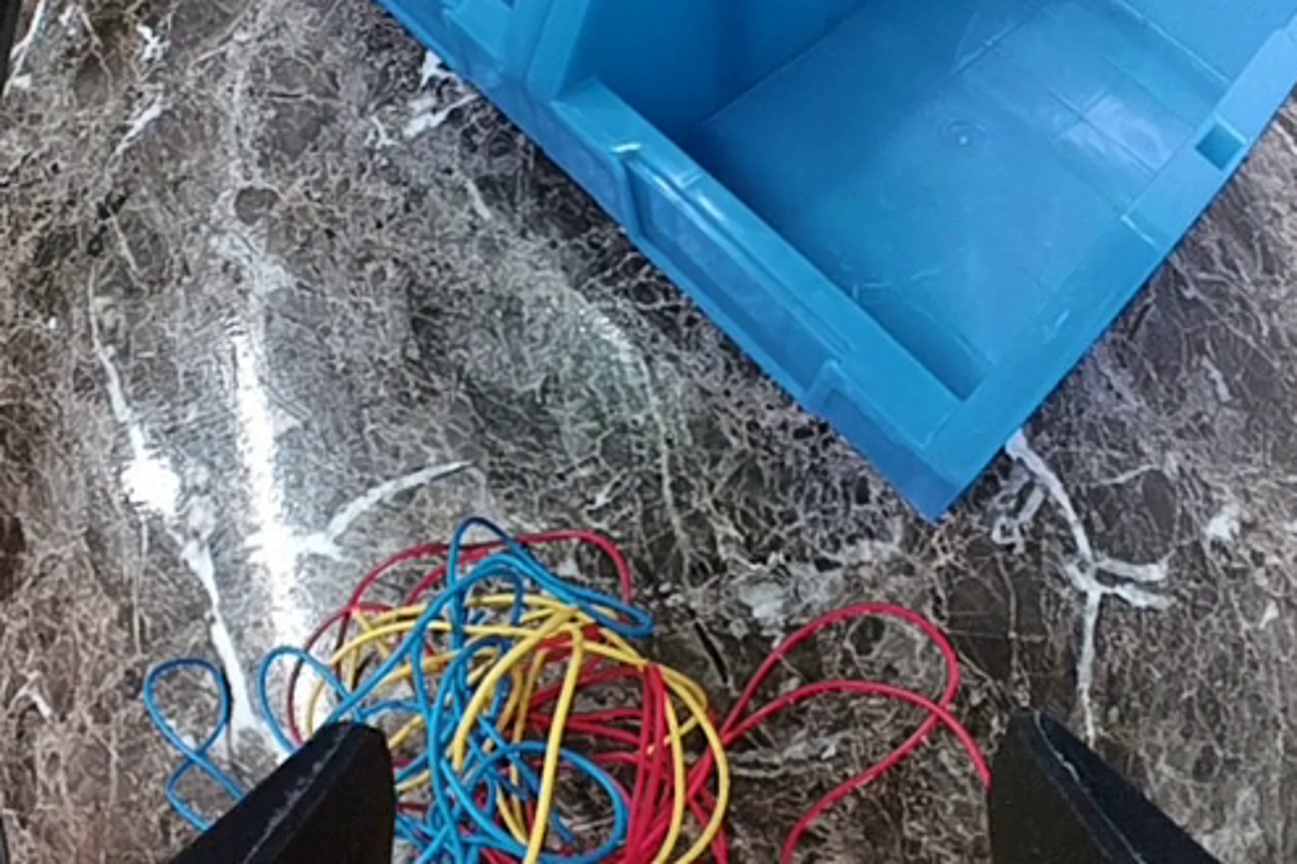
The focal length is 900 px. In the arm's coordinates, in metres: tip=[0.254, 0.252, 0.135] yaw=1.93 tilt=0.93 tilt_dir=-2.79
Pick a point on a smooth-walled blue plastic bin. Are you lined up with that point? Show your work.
Smooth-walled blue plastic bin: pixel (901, 1)
Spot straight below the gripper: (688, 766)
Gap right in the image ~ 0.078 m
Gap up in the image ~ 0.251 m
Image right, in the arm's axes = (cos(yaw), sin(yaw)) = (cos(1.93), sin(1.93)) = (-0.352, 0.936)
Image up, in the arm's axes = (-sin(yaw), cos(yaw)) = (-0.936, -0.352)
Move = gap right * image right + gap up * image up = 0.078 * (-0.352, 0.936) + 0.251 * (-0.936, -0.352) = (-0.262, -0.015) m
Goal = tip + move = (0.254, 0.252) + (-0.262, -0.015) = (-0.008, 0.237) m
Length of the move = sqrt((-0.262)**2 + (-0.015)**2) = 0.262 m
Lined up (within 0.02 m)? 0.262 >= 0.02, so no
